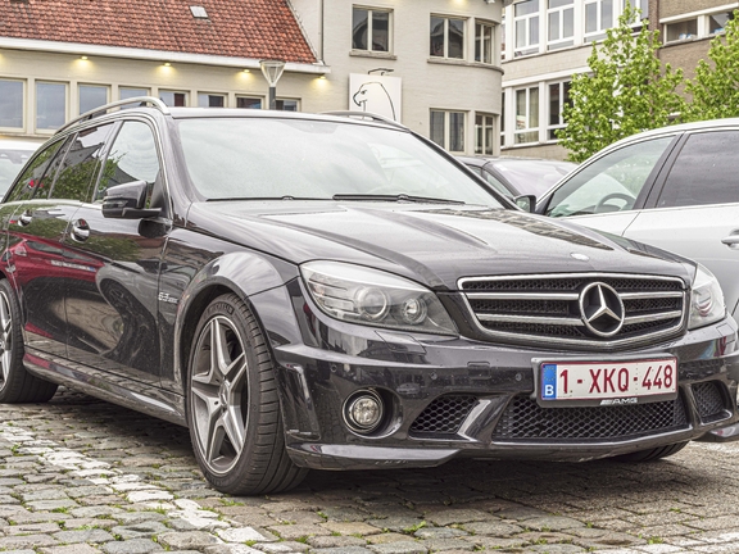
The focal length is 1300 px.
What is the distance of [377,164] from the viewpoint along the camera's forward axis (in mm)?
6242

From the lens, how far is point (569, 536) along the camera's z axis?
171 inches

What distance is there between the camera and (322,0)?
39.1 metres

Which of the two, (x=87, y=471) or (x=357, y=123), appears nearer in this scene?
(x=87, y=471)

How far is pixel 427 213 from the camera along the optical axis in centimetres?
554

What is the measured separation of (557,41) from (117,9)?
21.6 metres

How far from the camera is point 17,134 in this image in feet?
116

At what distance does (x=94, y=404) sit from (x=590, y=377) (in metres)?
3.90

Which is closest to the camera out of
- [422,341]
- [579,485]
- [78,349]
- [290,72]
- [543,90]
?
[422,341]

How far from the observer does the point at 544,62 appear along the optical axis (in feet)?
174

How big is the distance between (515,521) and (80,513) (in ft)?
5.09

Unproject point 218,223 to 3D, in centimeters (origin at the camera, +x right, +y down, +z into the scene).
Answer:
(-61, -22, 525)

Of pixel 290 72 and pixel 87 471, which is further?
pixel 290 72

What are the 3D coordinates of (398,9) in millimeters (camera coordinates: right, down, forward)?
(904, -8380, 40754)

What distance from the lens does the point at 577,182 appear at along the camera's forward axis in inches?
315

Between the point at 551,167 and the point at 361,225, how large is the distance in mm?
8644

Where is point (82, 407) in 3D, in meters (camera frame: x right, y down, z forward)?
(-1.66, 0.75, 7.51)

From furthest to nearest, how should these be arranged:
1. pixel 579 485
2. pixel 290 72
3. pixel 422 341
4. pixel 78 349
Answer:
pixel 290 72, pixel 78 349, pixel 579 485, pixel 422 341

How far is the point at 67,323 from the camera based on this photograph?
21.5ft

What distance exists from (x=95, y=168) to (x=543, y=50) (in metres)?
48.1

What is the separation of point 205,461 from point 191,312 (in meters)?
0.60

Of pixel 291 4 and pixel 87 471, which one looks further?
pixel 291 4

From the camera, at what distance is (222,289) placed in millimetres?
5064
